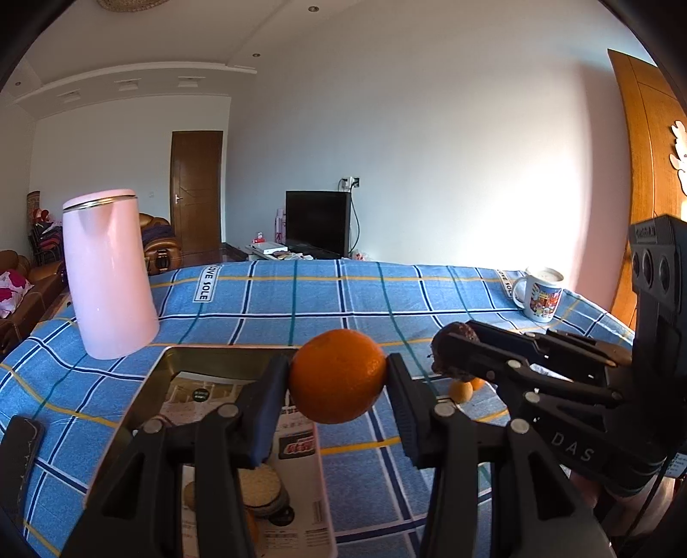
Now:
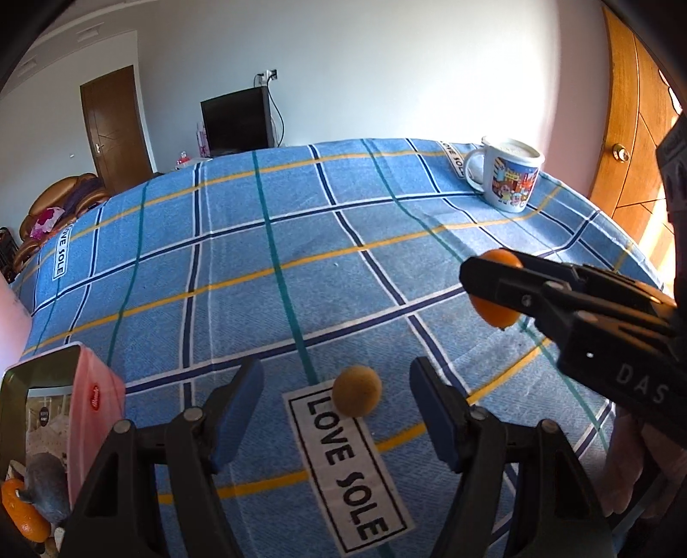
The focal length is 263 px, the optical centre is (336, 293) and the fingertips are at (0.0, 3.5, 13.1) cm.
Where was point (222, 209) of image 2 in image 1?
[360, 298]
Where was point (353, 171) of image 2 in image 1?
[442, 289]
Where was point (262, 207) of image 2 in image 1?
[386, 303]
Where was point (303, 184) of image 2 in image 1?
[411, 293]
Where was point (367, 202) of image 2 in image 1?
[450, 312]
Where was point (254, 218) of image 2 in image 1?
[382, 310]
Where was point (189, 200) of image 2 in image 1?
[334, 285]
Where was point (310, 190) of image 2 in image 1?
[416, 298]
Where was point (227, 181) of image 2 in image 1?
[362, 280]
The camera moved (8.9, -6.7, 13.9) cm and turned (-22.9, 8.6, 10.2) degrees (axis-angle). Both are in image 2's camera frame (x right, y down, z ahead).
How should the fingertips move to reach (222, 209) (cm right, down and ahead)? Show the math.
Same point in image 1: (360, 298)
Lens distortion: too large to triangulate
Estimated depth ≈ 26.4 cm
Right of the camera ≈ -12.7 cm
Down from the camera ≈ -9.5 cm
Offset = (right, down, depth) − fingertips = (-12.7, -9.5, 26.4) − (0.0, 3.5, 13.1) = (-12.7, -13.0, 13.3) cm
Between the fingers? no
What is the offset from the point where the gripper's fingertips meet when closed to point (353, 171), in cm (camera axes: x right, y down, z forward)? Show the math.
Same point in image 1: (442, 289)
Lens distortion: too large to triangulate
Estimated depth ≈ 30.8 cm
Right of the camera ≈ 2.2 cm
Down from the camera ≈ -15.5 cm
Offset = (right, down, depth) − fingertips = (2.2, -15.5, 30.8) − (0.0, 3.5, 13.1) = (2.2, -19.0, 17.7) cm
Between the fingers? no
